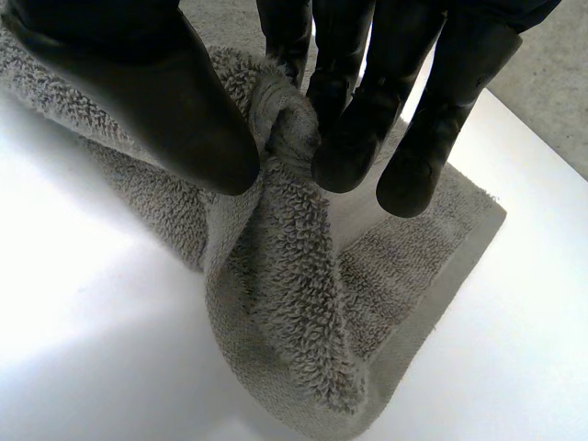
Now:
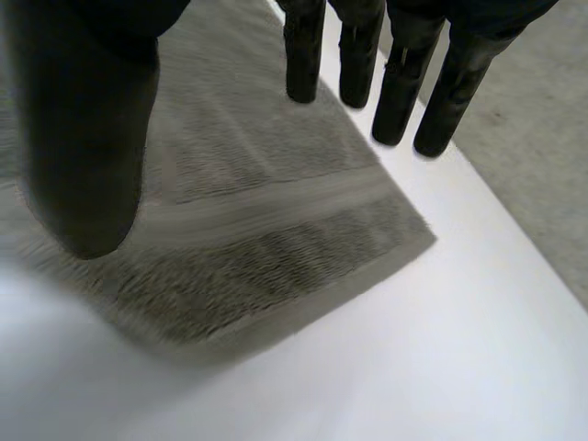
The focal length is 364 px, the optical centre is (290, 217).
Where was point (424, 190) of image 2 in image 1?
[527, 201]
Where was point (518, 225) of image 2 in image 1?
out of view
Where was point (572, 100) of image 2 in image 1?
out of view
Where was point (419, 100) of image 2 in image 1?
[502, 103]
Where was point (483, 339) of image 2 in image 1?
out of view
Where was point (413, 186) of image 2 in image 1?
[515, 196]
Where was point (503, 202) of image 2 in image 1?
out of view
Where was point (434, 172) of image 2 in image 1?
[534, 179]
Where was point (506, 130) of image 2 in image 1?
out of view
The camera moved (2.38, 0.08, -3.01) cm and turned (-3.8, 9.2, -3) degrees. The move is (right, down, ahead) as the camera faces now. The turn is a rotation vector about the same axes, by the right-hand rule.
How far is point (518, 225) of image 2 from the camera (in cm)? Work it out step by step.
In image 1: out of view, so can't triangulate
Depth ≈ 57.4 cm
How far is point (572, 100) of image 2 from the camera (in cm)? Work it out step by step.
In image 1: out of view, so can't triangulate
Depth ≈ 49.6 cm
